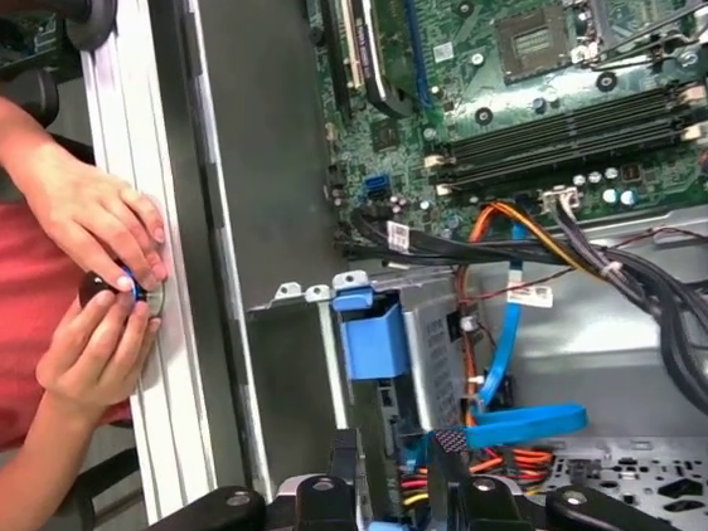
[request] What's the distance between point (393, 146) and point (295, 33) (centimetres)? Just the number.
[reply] 11.2
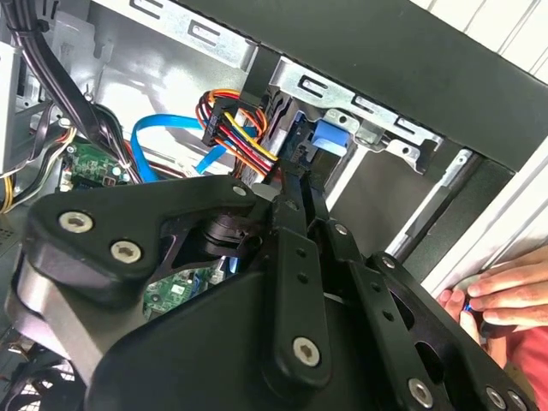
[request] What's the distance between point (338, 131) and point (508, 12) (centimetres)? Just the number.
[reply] 24.6
